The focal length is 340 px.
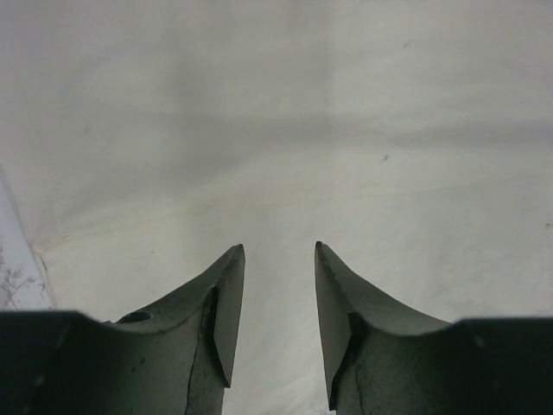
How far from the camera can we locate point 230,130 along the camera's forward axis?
21.2cm

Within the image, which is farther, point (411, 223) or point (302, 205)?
point (411, 223)

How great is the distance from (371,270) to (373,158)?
0.324 ft

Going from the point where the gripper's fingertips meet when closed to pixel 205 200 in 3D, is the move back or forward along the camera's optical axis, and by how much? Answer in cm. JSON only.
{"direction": "forward", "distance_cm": 7.5}

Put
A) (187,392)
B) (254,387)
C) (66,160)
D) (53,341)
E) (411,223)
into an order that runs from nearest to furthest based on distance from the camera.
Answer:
(53,341) < (187,392) < (66,160) < (411,223) < (254,387)

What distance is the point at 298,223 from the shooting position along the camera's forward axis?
25.2cm

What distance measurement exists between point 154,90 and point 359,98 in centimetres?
13.0

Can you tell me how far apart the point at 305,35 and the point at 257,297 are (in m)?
0.189

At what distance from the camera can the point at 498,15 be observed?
0.233 m

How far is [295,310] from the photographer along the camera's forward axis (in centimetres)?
28.4

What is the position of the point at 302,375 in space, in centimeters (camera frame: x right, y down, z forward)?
(2.0, 15.7, 31.7)

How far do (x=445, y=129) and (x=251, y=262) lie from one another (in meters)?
0.179

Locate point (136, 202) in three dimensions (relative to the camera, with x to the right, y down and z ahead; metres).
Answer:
(-0.091, -0.004, 0.212)

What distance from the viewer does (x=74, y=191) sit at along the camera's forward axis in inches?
7.85

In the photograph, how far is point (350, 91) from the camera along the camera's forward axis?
0.735 ft

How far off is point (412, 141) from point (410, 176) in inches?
1.11

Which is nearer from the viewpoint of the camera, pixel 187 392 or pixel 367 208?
pixel 187 392

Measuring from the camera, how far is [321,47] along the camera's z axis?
0.208 metres

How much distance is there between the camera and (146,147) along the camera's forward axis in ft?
0.662

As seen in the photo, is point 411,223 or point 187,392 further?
point 411,223

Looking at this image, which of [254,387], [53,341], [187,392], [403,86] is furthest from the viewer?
[254,387]

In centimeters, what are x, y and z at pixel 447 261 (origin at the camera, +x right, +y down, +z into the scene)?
(15.4, 4.9, 31.3)

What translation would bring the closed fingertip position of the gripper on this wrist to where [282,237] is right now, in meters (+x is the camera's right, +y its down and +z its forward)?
(0.003, 0.003, 0.103)

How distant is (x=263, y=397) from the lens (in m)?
0.313

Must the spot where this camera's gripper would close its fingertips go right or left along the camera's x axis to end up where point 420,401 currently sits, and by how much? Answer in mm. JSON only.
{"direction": "right", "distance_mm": 20}

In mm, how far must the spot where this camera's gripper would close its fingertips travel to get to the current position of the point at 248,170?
90

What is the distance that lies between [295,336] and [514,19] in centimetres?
29.5
